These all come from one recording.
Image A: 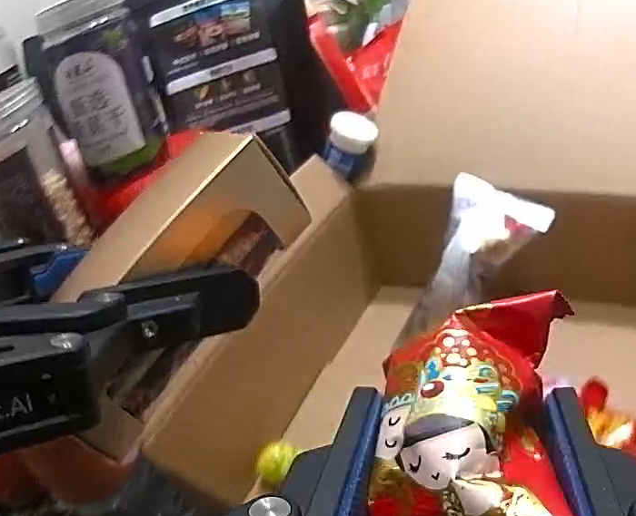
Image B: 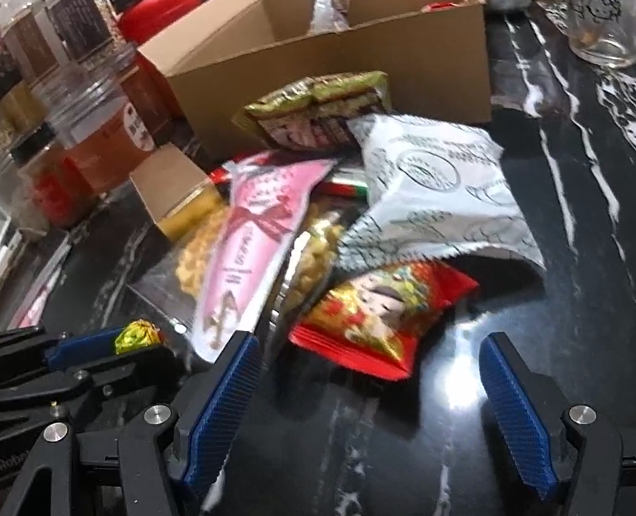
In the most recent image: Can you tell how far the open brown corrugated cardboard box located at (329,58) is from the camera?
About 0.217 metres
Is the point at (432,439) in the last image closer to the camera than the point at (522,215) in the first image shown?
Yes
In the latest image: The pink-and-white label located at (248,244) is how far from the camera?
About 0.173 metres
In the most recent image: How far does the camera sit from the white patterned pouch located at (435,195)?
About 0.146 metres
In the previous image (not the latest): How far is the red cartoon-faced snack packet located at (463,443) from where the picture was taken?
About 0.090 metres
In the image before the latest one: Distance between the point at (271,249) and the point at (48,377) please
About 0.089 metres
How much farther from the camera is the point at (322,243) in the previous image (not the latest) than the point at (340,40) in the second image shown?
0.158 metres
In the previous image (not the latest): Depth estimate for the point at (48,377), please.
About 0.099 metres
